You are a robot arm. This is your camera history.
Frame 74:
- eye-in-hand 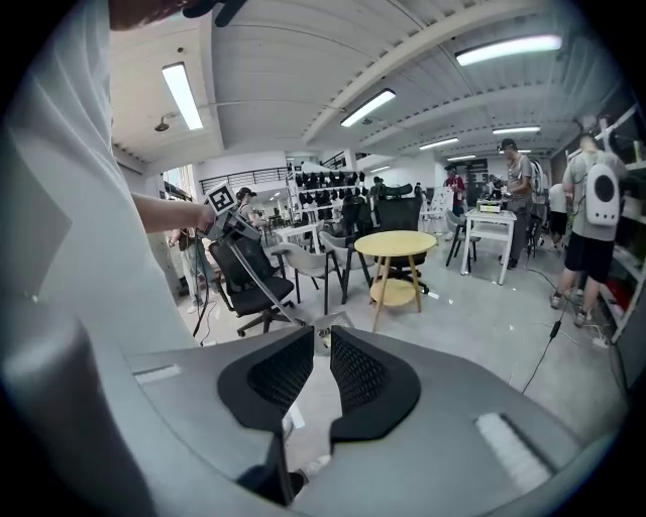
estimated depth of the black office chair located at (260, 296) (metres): 1.17
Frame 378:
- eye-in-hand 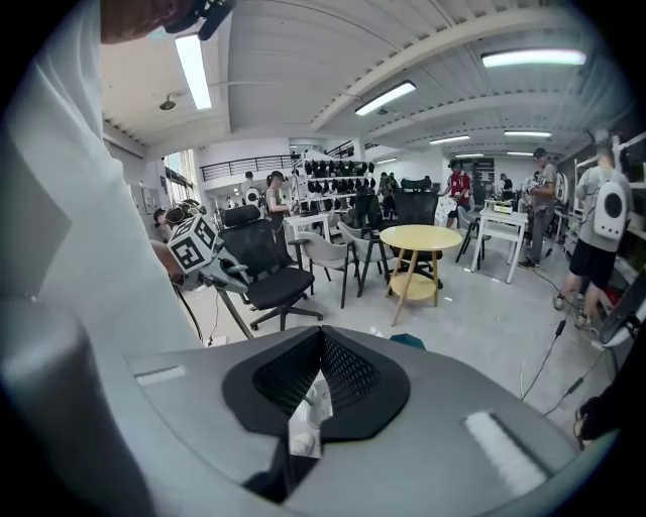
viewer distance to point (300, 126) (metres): 2.96
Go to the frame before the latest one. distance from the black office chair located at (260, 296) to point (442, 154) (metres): 7.15
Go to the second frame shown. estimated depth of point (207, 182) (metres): 5.92
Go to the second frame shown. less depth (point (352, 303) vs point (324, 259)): point (324, 259)
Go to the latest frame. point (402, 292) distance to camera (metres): 1.05
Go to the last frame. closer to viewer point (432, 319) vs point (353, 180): point (432, 319)
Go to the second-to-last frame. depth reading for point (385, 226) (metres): 1.75
